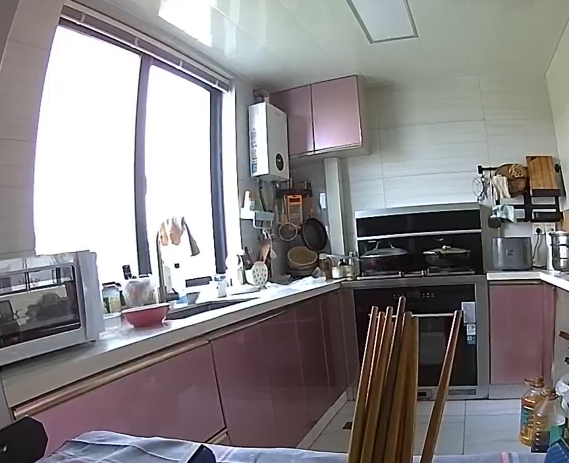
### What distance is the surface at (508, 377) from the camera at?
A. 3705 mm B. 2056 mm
B. 2056 mm

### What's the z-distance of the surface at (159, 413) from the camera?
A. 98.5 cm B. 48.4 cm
A. 98.5 cm

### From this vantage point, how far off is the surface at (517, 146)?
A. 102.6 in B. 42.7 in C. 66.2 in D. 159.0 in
A. 102.6 in

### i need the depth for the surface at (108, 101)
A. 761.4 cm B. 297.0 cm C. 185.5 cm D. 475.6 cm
C. 185.5 cm

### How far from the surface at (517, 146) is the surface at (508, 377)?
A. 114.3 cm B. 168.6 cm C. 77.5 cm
B. 168.6 cm

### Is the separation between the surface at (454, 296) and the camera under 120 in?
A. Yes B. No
A. Yes

